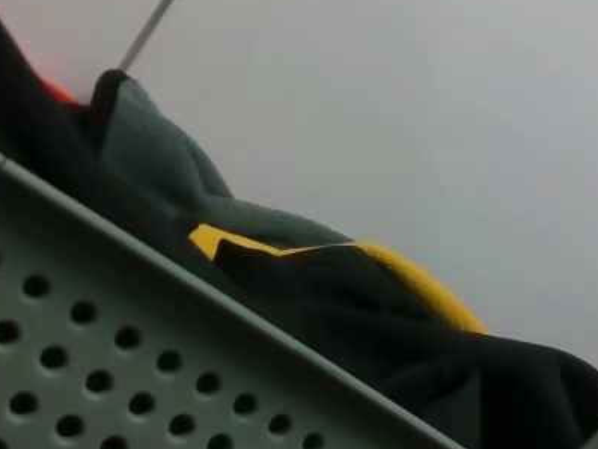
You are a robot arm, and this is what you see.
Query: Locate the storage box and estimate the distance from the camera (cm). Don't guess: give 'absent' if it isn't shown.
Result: (41,407), 16.7 centimeters
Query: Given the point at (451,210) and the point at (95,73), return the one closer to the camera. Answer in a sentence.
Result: Of the point at (451,210) and the point at (95,73), the camera is closer to the point at (95,73).
